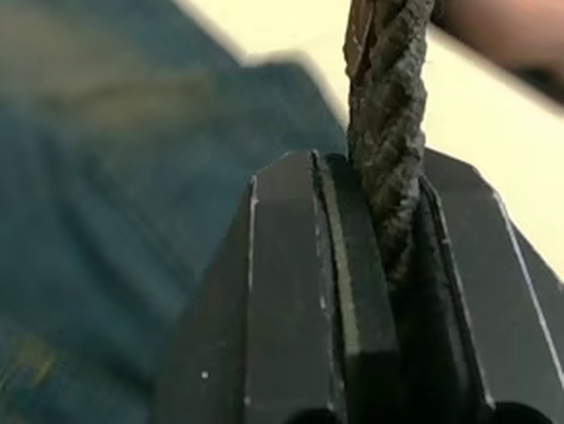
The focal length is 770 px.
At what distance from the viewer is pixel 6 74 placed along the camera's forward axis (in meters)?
0.392

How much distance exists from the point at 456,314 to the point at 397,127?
0.063 ft

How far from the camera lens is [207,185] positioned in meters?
0.383

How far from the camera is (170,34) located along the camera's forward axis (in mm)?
504

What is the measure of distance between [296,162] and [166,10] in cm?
48.0

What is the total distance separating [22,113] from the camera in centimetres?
35.8

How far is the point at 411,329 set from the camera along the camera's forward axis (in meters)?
0.069

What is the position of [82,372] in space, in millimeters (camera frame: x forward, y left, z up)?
(270, 68, -54)

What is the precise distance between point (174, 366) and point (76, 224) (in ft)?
0.894

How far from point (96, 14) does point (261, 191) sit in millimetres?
448

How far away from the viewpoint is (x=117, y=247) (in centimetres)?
32.5

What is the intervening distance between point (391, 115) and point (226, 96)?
37.5 centimetres

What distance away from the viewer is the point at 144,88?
0.420 m

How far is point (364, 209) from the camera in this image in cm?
7.4

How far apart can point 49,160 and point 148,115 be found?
0.074 m

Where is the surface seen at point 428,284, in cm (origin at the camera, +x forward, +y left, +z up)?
(6.6, -1.3, -0.6)

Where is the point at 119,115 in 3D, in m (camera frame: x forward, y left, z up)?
(0.393, 0.084, 0.050)

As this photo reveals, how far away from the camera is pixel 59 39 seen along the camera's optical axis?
1.459 feet
